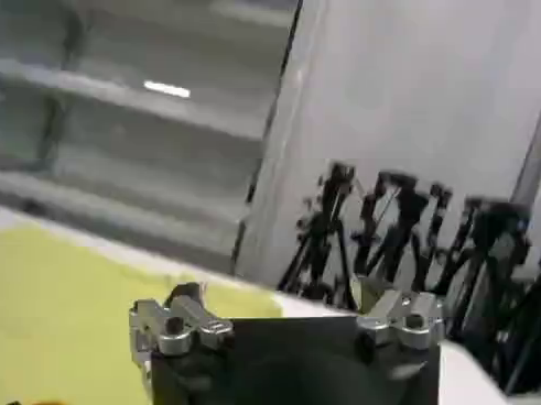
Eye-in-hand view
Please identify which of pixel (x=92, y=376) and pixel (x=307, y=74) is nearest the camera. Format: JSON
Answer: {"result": "pixel (x=92, y=376)"}
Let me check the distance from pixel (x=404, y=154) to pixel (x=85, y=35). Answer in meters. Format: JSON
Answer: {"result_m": 1.42}
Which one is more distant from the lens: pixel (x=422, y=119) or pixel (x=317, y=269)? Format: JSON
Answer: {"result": "pixel (x=422, y=119)"}
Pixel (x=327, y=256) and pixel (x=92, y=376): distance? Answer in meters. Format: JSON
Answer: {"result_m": 0.86}
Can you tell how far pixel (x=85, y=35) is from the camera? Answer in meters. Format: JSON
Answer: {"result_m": 1.50}
